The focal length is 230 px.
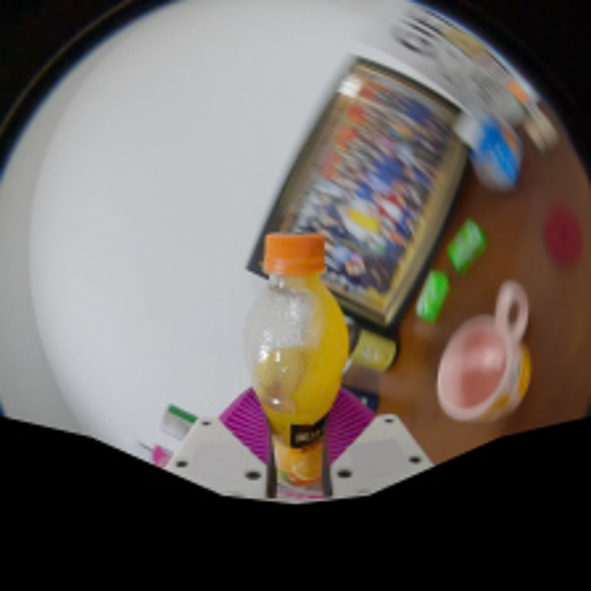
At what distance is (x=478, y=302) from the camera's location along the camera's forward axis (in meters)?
0.27

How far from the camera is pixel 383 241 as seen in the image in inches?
17.29

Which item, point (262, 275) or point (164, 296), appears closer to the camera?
point (262, 275)

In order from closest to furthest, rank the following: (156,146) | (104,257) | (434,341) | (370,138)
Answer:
(434,341) < (370,138) < (156,146) < (104,257)

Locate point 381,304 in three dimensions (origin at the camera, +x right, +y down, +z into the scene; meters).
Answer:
(0.183, 0.023, 0.479)

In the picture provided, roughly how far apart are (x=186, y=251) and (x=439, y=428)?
2.174 ft

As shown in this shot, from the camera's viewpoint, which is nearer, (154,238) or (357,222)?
(357,222)

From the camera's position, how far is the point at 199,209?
0.52 m

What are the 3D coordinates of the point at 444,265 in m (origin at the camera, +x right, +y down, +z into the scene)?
(0.294, -0.058, 0.389)

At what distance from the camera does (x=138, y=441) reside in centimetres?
91.5

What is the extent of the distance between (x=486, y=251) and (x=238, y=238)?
0.53m

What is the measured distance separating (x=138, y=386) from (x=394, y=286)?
97.8 cm

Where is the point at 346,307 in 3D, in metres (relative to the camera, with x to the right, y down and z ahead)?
(0.104, 0.027, 0.474)

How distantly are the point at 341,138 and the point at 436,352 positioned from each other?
45.2 centimetres

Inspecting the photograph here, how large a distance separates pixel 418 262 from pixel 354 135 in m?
0.30

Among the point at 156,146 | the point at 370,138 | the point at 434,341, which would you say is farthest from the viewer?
the point at 156,146

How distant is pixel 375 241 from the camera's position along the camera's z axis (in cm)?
44.2

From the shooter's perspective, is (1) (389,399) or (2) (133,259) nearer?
(1) (389,399)

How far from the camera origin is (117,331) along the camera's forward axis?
0.63 meters

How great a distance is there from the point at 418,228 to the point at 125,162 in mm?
819

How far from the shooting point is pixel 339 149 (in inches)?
15.87

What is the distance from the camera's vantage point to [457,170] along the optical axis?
1.135 feet

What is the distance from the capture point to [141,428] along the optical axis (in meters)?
0.84
